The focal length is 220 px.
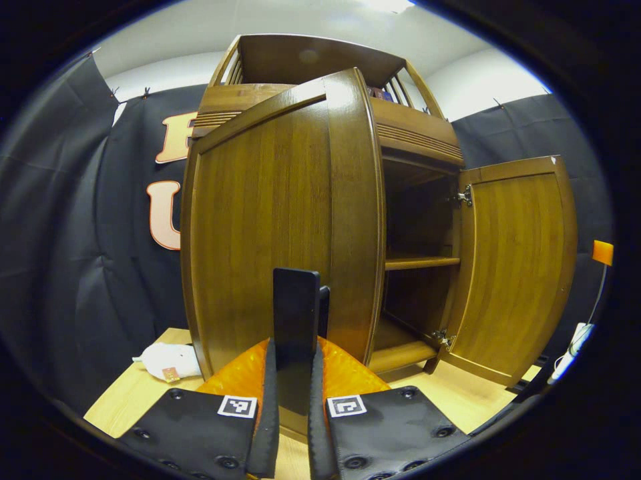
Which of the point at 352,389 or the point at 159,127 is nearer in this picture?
the point at 352,389

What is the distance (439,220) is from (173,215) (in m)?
0.886

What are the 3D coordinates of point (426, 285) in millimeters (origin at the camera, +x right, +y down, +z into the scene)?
(294, 136, 524)

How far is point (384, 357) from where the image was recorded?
432 millimetres

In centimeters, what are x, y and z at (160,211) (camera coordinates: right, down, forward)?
(-62.1, -13.6, 66.1)

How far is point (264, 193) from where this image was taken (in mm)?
206

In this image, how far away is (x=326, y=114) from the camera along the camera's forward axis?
0.166m

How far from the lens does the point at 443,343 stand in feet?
1.317

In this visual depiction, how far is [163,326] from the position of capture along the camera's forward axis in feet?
2.344

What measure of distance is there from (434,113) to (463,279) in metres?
0.470

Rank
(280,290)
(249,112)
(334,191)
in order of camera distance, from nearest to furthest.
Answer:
(280,290), (334,191), (249,112)

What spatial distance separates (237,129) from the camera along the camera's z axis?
223 millimetres

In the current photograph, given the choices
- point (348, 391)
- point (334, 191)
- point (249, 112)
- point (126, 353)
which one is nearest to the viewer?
point (348, 391)

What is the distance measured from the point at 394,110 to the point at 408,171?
0.161m

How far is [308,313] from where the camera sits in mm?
113

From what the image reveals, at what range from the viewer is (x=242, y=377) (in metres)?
0.082

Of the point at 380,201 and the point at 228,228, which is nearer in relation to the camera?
the point at 380,201

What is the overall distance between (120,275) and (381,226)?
0.995 m

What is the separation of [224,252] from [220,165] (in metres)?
0.130

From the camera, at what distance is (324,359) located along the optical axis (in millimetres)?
109

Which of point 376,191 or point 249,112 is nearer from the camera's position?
point 376,191

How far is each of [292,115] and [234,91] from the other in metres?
0.217

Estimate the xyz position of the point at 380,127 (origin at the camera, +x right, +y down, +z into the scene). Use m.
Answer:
(0.119, -0.232, 0.330)
